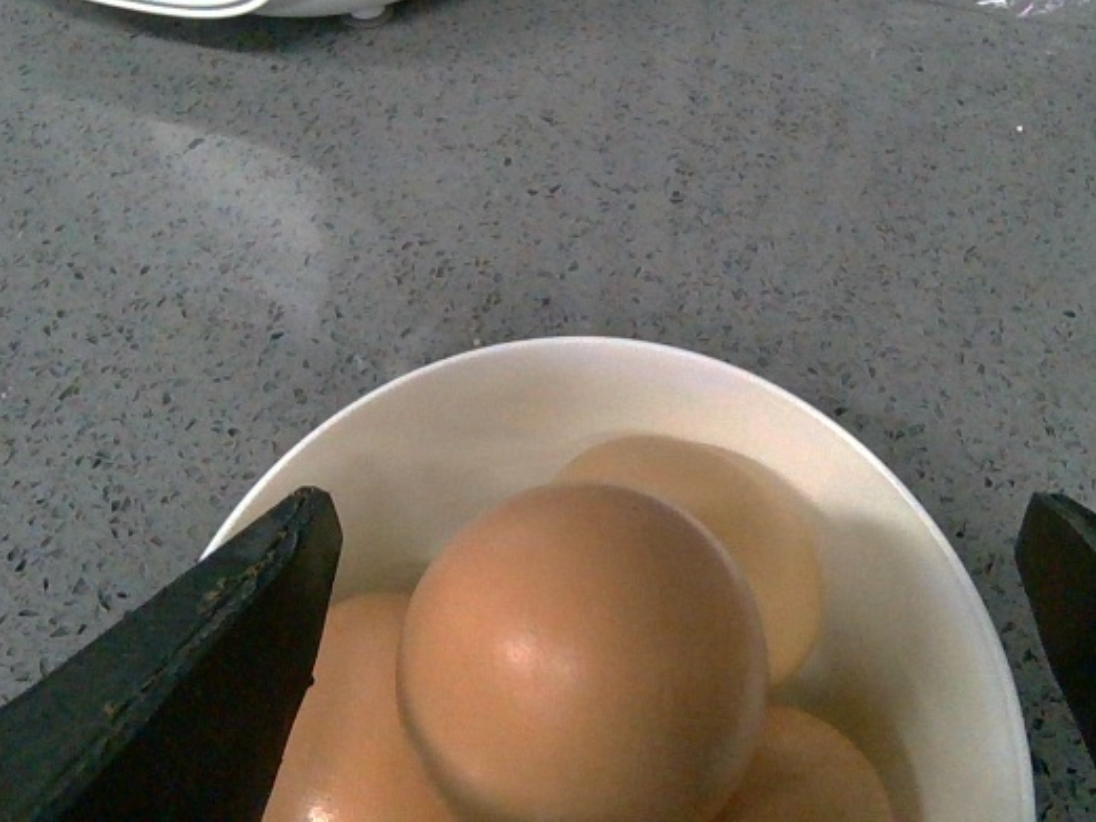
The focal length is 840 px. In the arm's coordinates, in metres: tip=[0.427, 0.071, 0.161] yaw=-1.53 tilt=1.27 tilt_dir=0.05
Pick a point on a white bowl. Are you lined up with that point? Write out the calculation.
White bowl: at (911, 673)
Where the gripper would land if lowered vertically: (662, 515)
Gap right in the image ~ 0.040 m
Gap up in the image ~ -0.005 m
Image right, in the arm's axes = (cos(yaw), sin(yaw)) = (cos(-1.53), sin(-1.53)) = (0.041, -0.999)
Image up, in the arm's axes = (-sin(yaw), cos(yaw)) = (0.999, 0.041)
Move = gap right * image right + gap up * image up = 0.040 * (0.041, -0.999) + (-0.005) * (0.999, 0.041) = (-0.003, -0.040) m
Target = tip + move = (0.427, 0.071) + (-0.003, -0.040) = (0.424, 0.031) m
Distance to move = sqrt((-0.003)**2 + (-0.040)**2) = 0.040 m
Lined up (within 0.02 m)? 0.040 >= 0.02, so no
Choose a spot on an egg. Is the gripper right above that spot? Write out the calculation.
Egg: at (583, 659)
Where the gripper would land if lowered vertically: (662, 515)
Gap right in the image ~ -0.009 m
Gap up in the image ~ -0.021 m
Image right, in the arm's axes = (cos(yaw), sin(yaw)) = (cos(-1.53), sin(-1.53)) = (0.041, -0.999)
Image up, in the arm's axes = (-sin(yaw), cos(yaw)) = (0.999, 0.041)
Move = gap right * image right + gap up * image up = -0.009 * (0.041, -0.999) + (-0.021) * (0.999, 0.041) = (-0.021, 0.008) m
Target = tip + move = (0.427, 0.071) + (-0.021, 0.008) = (0.406, 0.079) m
Distance to move = sqrt((-0.021)**2 + 0.008**2) = 0.022 m
Lined up (within 0.02 m)? 0.022 >= 0.02, so no
